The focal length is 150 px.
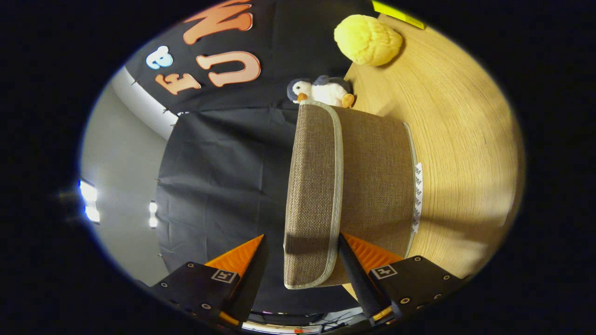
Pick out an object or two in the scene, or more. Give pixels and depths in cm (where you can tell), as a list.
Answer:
- yellow fluffy ball [368, 39]
- white patterned strip [417, 195]: 17.2 cm
- storage box [377, 186]: 16.8 cm
- small penguin plush [321, 90]: 40.1 cm
- wooden table [465, 139]

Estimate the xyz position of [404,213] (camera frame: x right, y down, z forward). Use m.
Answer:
(0.137, 0.062, 0.168)

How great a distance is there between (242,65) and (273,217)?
937 mm

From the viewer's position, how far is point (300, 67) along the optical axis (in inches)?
21.34

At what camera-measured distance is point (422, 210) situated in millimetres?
162

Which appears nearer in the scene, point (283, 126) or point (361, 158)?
point (361, 158)

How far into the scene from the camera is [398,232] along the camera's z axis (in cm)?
16.2

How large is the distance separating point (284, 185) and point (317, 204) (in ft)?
2.413

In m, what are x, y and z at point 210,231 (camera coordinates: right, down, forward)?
(-0.583, 0.422, 0.772)

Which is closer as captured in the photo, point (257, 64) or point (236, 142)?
point (257, 64)

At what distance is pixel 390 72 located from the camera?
210 mm

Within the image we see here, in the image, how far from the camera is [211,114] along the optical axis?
980mm

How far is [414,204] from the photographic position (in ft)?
0.569

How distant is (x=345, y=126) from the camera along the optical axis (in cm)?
17.6

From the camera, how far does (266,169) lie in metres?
0.889

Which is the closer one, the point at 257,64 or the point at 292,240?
the point at 292,240

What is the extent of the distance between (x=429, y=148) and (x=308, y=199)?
18.6 centimetres
